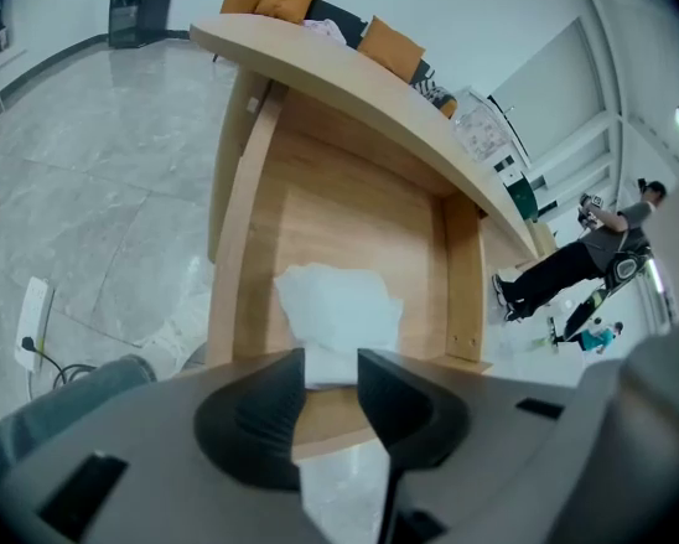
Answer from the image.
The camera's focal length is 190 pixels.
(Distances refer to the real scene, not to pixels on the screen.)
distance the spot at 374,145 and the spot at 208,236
37.2 centimetres
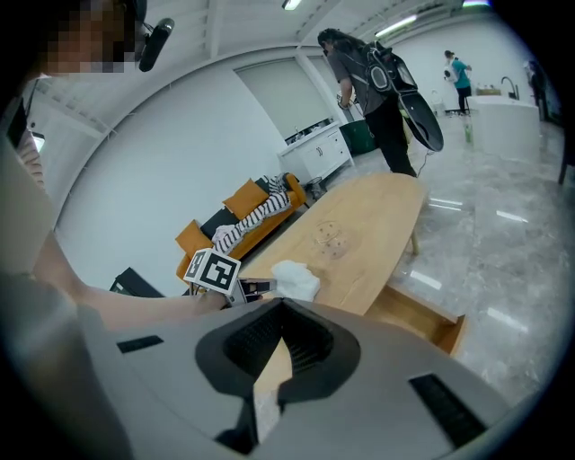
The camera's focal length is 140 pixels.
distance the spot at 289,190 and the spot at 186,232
144.3 centimetres
